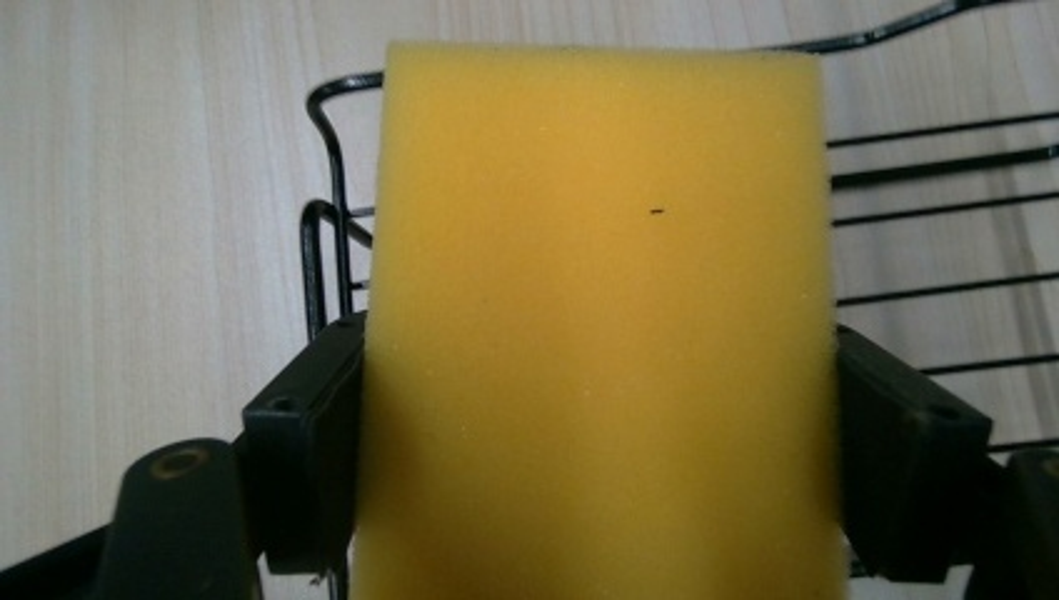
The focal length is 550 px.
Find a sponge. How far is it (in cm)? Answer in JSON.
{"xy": [598, 311], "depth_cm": 7.6}
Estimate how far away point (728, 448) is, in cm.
7.5
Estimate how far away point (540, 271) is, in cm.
7.7
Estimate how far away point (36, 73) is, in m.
0.175
